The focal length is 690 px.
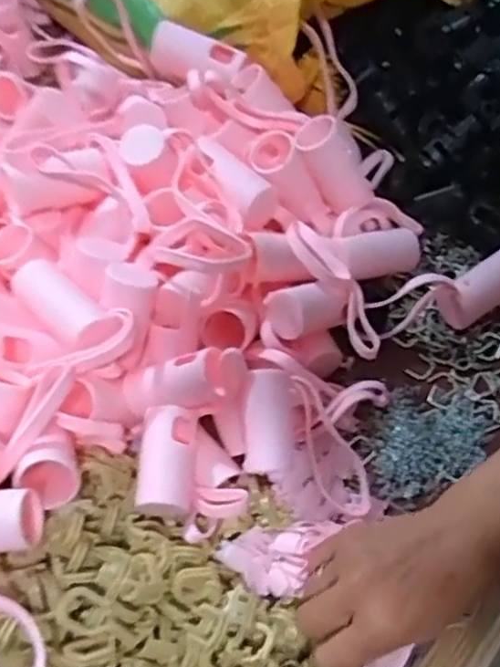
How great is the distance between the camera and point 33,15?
2.489ft

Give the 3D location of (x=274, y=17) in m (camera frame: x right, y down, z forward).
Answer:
(0.022, -0.196, 0.498)

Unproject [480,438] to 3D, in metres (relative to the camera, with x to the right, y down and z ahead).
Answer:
(0.153, 0.070, 0.434)

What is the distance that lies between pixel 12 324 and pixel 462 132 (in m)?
0.327

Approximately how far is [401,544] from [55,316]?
24.7 cm

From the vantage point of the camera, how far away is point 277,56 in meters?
0.504

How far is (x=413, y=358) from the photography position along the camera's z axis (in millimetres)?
485

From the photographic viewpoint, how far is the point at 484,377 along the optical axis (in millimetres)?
465

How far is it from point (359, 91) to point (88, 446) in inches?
12.51

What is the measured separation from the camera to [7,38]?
0.688m

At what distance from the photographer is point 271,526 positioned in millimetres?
408

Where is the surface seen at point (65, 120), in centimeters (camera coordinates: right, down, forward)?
(-12.6, -14.4, 56.7)

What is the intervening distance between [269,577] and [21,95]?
439 millimetres

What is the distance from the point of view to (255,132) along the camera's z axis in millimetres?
518

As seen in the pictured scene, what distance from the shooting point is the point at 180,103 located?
21.18 inches

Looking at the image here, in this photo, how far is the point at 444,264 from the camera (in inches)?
20.30

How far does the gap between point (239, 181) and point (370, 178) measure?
4.57 inches
